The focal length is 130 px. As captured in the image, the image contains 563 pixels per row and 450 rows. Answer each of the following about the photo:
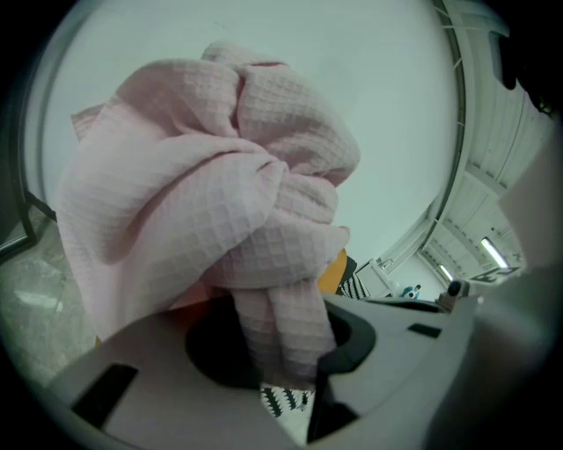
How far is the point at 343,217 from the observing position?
69.9 centimetres

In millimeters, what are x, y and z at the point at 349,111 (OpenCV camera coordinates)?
(246, -415, 359)

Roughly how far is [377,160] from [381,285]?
1411 millimetres

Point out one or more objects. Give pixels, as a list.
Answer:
- fabric (211, 202)

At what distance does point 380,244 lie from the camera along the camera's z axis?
118.5 centimetres

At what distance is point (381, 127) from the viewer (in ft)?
1.418

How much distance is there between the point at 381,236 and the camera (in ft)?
3.487

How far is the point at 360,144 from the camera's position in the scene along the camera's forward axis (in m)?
0.460

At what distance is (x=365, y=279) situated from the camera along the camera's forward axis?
138.5cm

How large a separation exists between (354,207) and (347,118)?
45.3 cm

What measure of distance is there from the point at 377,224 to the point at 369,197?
14.29 inches

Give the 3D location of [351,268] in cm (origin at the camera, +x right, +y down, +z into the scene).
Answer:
(63.5, 39.0, 109.7)

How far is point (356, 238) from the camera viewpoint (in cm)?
89.4

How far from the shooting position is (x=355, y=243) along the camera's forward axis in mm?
932
